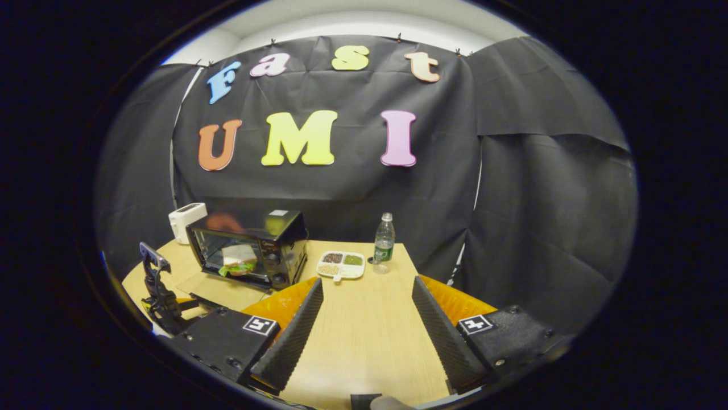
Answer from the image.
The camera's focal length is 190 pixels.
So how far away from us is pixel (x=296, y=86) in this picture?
Around 25.8 inches
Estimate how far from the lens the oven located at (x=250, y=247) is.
Around 20.2 inches
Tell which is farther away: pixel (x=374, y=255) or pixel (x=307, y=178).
Pixel (x=307, y=178)
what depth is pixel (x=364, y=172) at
Around 30.4 inches
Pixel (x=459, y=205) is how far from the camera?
Around 32.5 inches
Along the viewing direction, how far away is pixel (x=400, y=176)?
Around 31.2 inches
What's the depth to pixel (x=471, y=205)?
Around 32.0 inches
